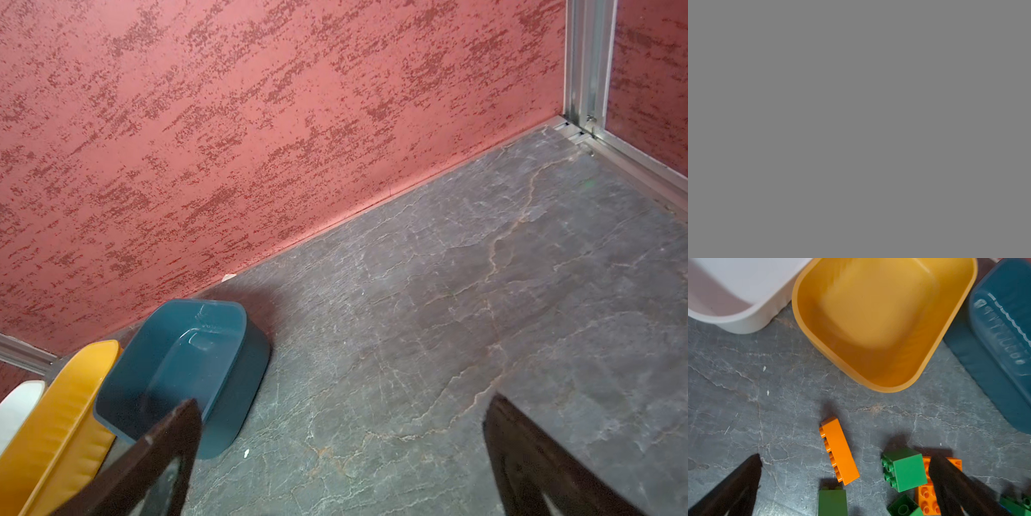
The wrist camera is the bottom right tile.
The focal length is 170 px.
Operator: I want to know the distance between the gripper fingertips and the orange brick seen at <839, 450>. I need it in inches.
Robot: ~4.2 in
